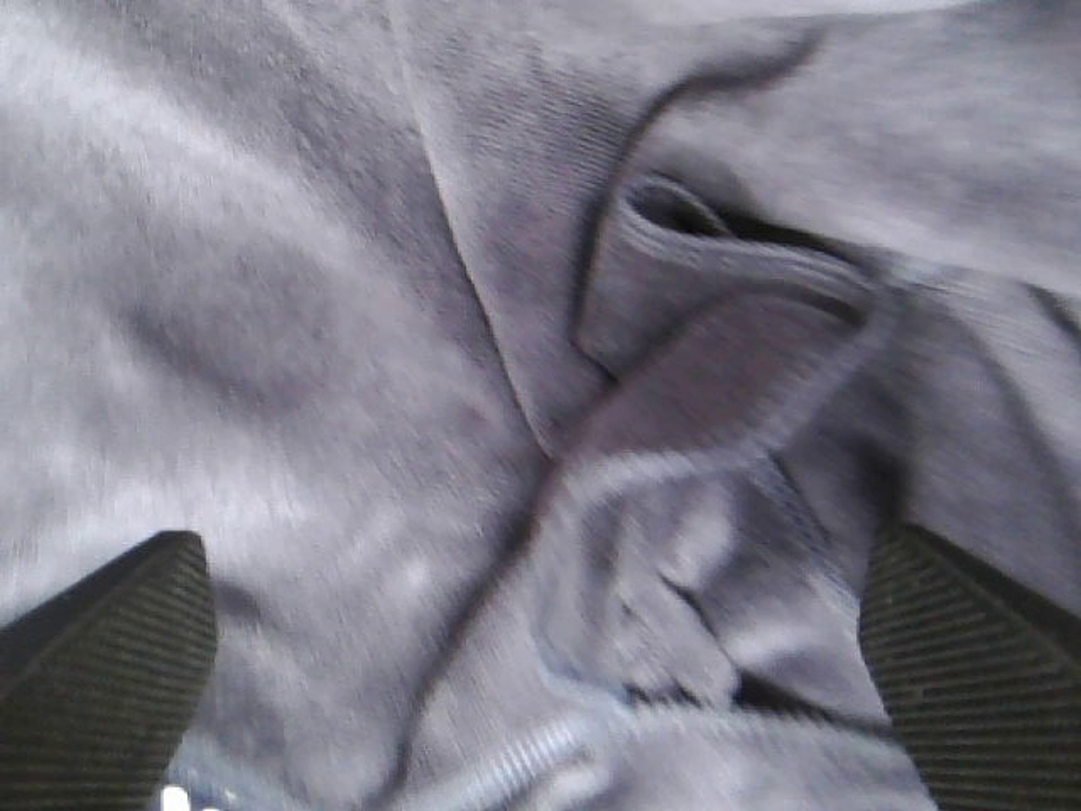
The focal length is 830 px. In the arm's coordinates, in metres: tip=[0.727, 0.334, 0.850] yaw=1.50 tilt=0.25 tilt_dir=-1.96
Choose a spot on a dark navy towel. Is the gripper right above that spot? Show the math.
Dark navy towel: pixel (424, 338)
Going straight down, the gripper lands at: (605, 424)
Offset right in the image ~ -0.042 m
Offset up in the image ~ 0.017 m
Image right, in the arm's axes = (cos(yaw), sin(yaw)) = (cos(1.50), sin(1.50)) = (0.071, 0.997)
Image up, in the arm's axes = (-sin(yaw), cos(yaw)) = (-0.997, 0.071)
Move = offset right * image right + offset up * image up = -0.042 * (0.071, 0.997) + 0.017 * (-0.997, 0.071) = (-0.020, -0.041) m
Goal = tip + move = (0.727, 0.334) + (-0.020, -0.041) = (0.707, 0.293) m
Length of the move = sqrt((-0.020)**2 + (-0.041)**2) = 0.046 m
Lined up (within 0.02 m)? 0.046 >= 0.02, so no
